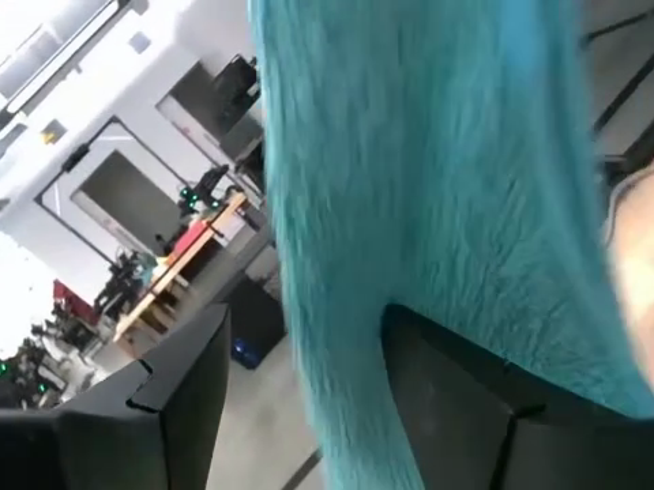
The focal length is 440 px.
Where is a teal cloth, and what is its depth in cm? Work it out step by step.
Position in the image: (435, 203)
Edge pixels: (279, 256), (596, 190)
Size in pixels = sqrt((596 - 279)^2 + (256 - 190)^2) = 324 px
Real size: about 6.9 cm
Depth = focal length * real size / size in pixels = 440 * 6.9 / 324 = 9.4 cm
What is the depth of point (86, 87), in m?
3.628
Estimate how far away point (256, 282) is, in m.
3.006
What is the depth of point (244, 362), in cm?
302.5
